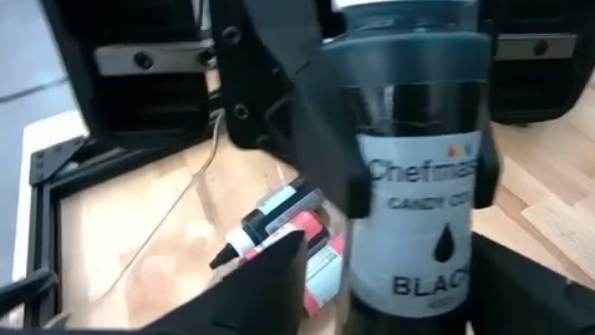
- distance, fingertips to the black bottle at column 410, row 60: 5.5 centimeters
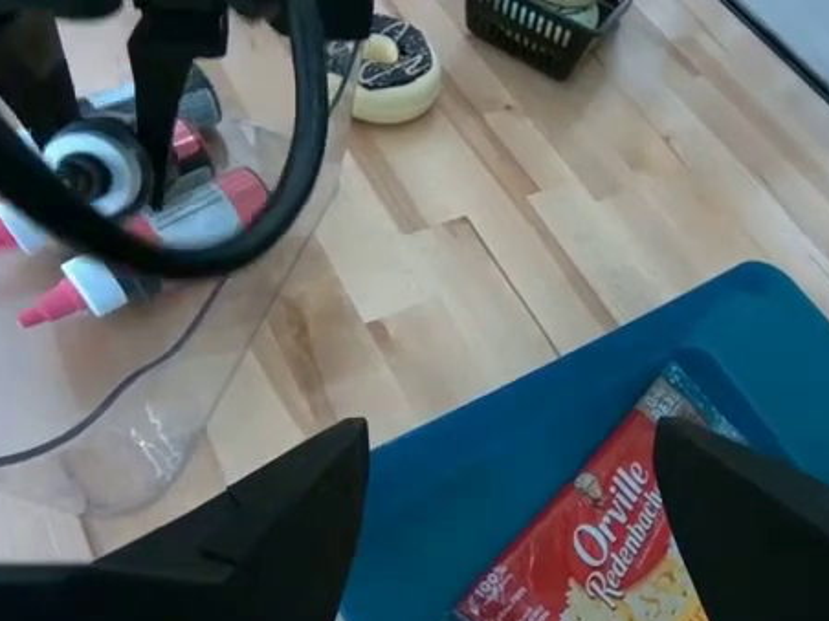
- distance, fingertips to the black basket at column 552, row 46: 38.4 centimeters
